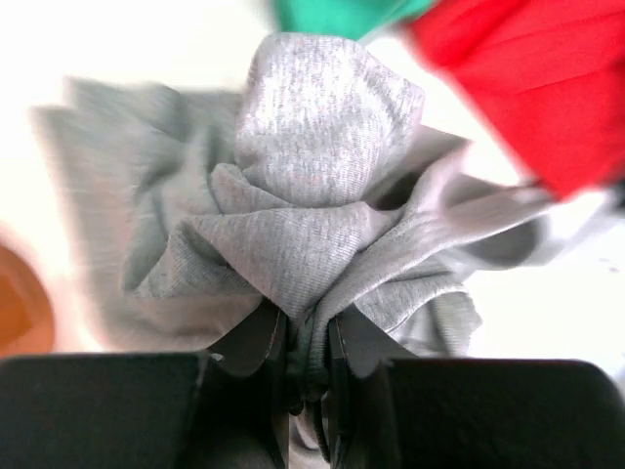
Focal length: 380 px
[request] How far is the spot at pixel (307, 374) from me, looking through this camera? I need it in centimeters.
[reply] around 9.7 cm
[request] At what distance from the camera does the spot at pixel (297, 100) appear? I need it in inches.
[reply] around 5.6 in
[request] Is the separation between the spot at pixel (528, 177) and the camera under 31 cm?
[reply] yes
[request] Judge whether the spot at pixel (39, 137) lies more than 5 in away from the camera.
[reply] yes
